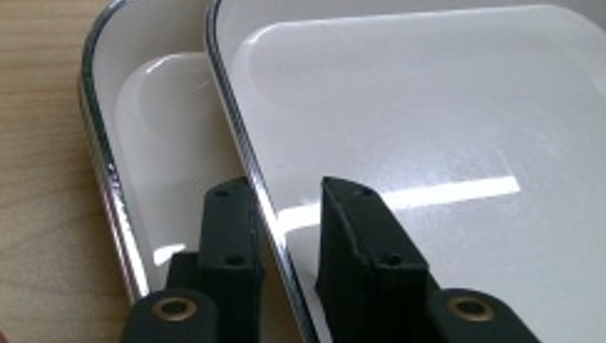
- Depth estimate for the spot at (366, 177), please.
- 13.6 cm
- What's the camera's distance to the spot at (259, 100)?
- 13.5 cm
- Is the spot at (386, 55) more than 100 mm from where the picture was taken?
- yes
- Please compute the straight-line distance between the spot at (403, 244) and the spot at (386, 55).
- 10.0 cm
